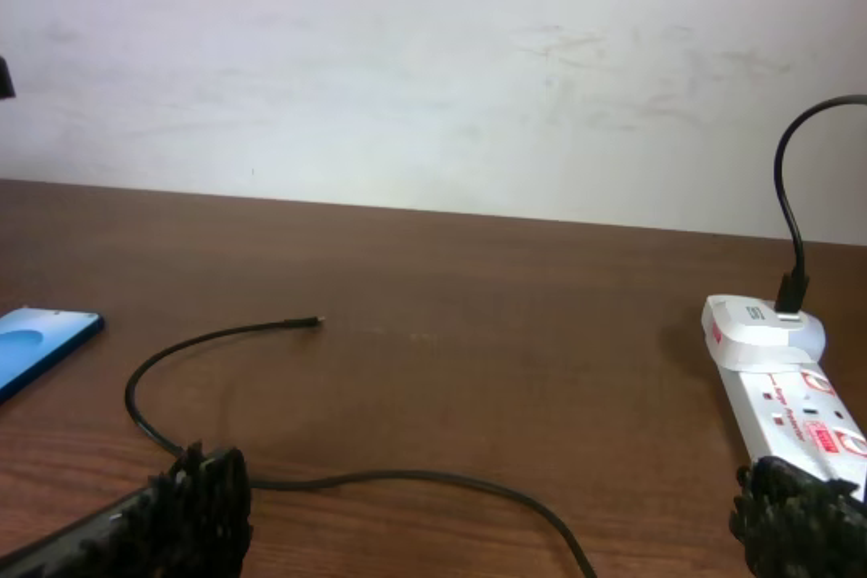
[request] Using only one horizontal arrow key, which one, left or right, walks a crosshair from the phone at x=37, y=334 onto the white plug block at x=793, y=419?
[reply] right
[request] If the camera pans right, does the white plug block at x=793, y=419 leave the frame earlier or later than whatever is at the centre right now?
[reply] later
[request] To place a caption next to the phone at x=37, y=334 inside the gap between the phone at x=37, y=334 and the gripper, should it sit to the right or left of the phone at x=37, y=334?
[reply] right
